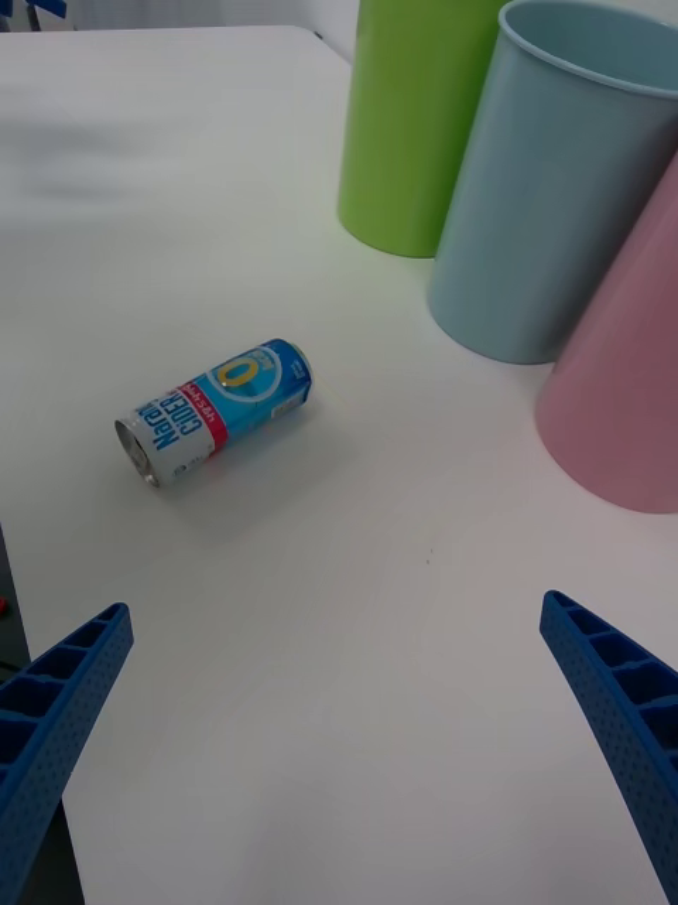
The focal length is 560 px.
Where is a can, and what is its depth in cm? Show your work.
Location: (213, 412)
Opposite edges: (129, 459), (303, 357)
Size in pixels = √((303 − 129)² + (459 − 357)²) = 202 px
Physical size ≈ 13.8 cm
Distance from the camera = focal length × physical size ÷ size in pixels = 560 × 13.8 ÷ 202 = 38.3 cm
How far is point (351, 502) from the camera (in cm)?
38.7
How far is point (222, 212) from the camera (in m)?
0.575
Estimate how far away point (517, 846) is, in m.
0.278
